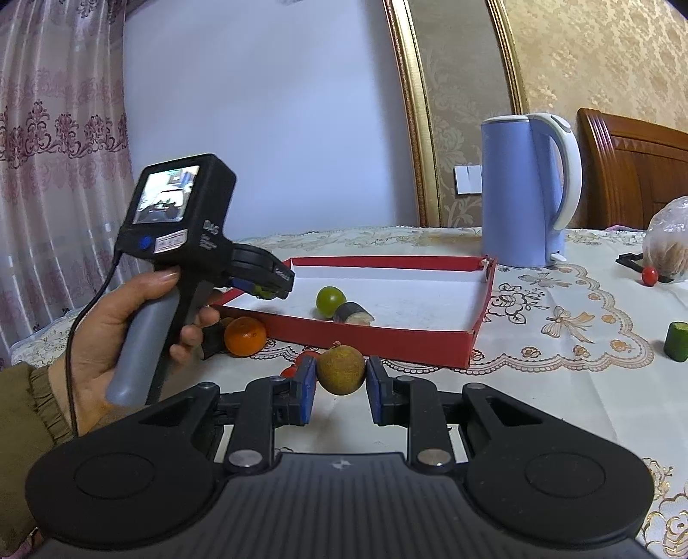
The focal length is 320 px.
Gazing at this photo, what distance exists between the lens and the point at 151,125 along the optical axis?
3.752 feet

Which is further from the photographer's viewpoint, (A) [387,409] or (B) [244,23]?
(B) [244,23]

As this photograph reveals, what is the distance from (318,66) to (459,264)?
3.195ft

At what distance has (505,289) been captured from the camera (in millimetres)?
373

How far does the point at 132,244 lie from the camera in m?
0.197

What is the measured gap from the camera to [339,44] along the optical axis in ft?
3.004

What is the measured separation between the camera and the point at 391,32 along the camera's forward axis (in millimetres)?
790

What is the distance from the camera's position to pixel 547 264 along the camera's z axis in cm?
42.1

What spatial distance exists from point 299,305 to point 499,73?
0.977m

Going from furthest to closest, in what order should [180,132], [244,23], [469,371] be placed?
[180,132], [244,23], [469,371]

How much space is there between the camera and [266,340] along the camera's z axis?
33.6 cm

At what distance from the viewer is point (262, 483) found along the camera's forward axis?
0.049 m

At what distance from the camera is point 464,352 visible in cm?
24.1

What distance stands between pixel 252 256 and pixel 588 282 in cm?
41.8

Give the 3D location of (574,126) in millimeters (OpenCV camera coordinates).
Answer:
(828, -566, 802)

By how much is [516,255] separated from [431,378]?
29.9 cm

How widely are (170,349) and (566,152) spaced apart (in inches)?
19.19

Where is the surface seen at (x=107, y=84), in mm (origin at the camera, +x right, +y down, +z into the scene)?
(-1099, -959, 998)

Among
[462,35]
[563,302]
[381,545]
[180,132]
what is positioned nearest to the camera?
[381,545]

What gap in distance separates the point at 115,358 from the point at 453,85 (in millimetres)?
1079

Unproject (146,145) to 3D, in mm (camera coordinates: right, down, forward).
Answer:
(-882, -649, 1182)

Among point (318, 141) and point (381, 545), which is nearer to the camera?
point (381, 545)
